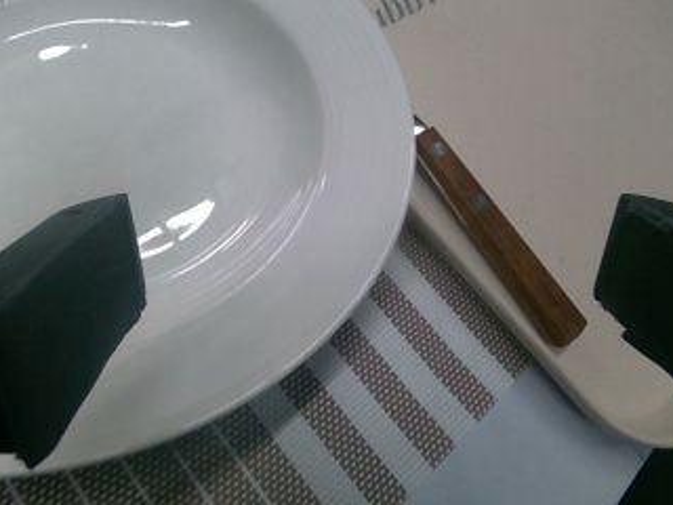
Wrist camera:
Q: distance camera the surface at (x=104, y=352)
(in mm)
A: 77 mm or so.
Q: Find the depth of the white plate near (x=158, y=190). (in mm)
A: I'd estimate 164 mm.
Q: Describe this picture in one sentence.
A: A shiny white plate sits on a striped woven mat, partly over a beige tray that holds a utensil with a brown wooden handle, with dark gripper fingers at the left and right edges.
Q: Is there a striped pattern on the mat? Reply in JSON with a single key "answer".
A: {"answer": "yes"}
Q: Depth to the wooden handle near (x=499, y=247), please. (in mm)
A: Around 173 mm.
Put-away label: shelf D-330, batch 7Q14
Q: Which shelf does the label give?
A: Shelf D-330
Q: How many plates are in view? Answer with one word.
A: One
